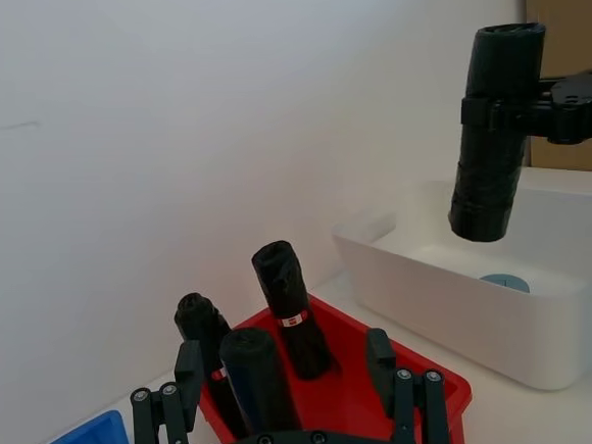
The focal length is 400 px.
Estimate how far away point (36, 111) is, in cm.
41.8
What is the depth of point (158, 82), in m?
0.47
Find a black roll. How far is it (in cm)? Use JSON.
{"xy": [254, 381], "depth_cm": 27.4}
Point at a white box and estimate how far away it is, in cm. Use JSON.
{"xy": [449, 324], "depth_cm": 41.2}
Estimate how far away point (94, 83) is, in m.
0.44
